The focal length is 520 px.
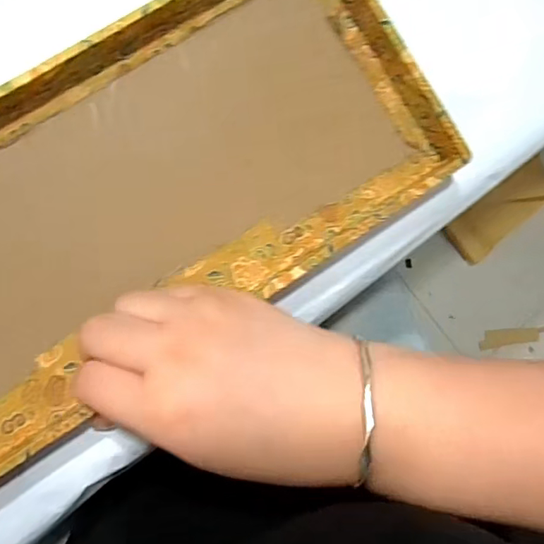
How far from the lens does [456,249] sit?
3.731 feet

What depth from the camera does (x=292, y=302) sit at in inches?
12.45

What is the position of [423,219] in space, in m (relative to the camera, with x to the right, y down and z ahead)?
(0.095, -0.034, 0.343)

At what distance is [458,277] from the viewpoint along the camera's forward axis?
3.745 ft

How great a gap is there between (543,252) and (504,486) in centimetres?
107.5

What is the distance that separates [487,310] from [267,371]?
103.2 cm

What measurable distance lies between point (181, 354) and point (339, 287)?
0.135 m

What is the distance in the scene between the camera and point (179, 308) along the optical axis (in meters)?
0.241

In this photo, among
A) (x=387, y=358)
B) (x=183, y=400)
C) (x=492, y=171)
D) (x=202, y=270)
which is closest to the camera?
(x=183, y=400)

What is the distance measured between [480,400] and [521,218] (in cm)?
103.7

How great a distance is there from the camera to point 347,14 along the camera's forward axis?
319 millimetres

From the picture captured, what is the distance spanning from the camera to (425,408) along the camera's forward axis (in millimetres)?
230

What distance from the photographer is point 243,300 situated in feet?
0.807

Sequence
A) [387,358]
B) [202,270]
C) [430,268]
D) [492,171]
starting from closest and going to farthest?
[387,358] < [202,270] < [492,171] < [430,268]

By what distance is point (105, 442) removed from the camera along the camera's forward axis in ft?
0.966

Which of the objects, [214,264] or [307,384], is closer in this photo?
[307,384]

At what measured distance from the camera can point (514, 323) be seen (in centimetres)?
116.8

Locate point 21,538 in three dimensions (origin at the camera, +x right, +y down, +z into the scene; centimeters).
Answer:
(-13.9, 14.7, 28.2)

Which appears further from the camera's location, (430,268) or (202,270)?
(430,268)

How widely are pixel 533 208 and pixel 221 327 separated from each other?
1.102 meters

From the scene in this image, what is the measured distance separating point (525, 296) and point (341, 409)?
1074mm

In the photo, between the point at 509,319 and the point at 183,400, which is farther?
the point at 509,319

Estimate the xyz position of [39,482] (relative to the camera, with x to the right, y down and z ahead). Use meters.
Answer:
(-0.131, 0.118, 0.285)
